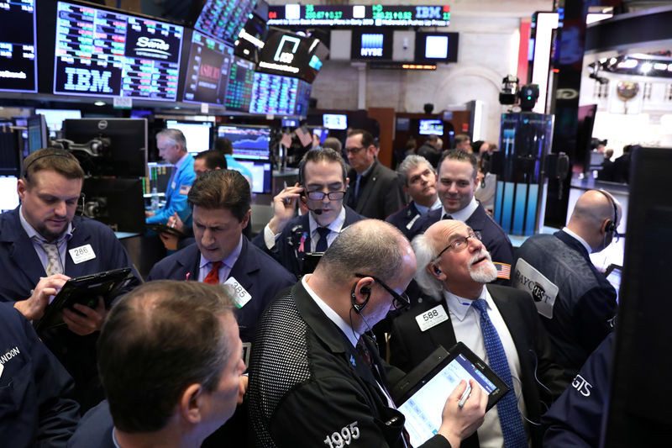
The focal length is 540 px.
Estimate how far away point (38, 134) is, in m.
3.85
